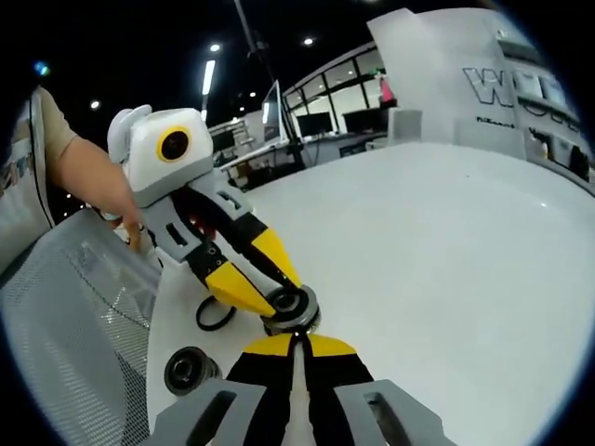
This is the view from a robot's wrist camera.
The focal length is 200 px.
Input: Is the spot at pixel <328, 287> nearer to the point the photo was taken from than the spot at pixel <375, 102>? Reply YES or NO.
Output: YES.
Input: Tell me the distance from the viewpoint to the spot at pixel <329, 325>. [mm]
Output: 128 mm.
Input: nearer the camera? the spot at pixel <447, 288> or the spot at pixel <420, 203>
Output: The spot at pixel <447, 288>.
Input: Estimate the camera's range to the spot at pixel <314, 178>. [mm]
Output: 504 mm.
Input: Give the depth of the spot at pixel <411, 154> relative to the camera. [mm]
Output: 571 mm.
